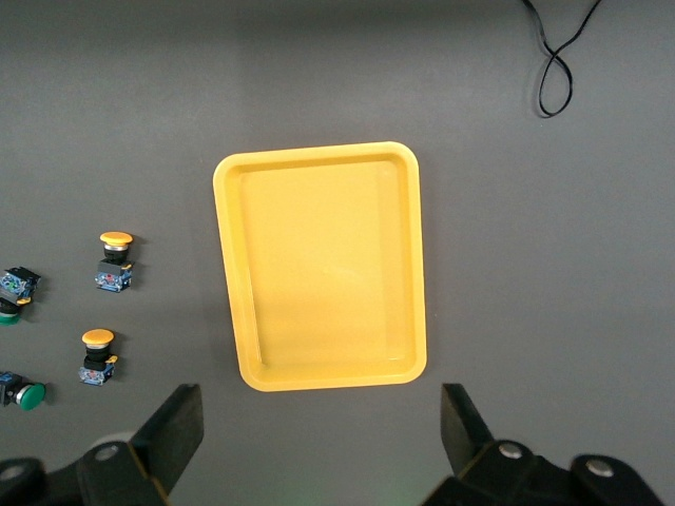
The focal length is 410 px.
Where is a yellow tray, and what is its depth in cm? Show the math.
Position in the image: (322, 265)
Endpoints: (313, 148), (332, 388)
Apparent span = √((332 - 313)² + (388 - 148)²) = 241 px
True span ≈ 33.3 cm
Depth = focal length · true span / apparent span = 410 · 33.3 / 241 = 56.7 cm
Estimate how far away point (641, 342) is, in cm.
58.7
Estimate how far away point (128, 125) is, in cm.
54.5
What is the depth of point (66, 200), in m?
0.569
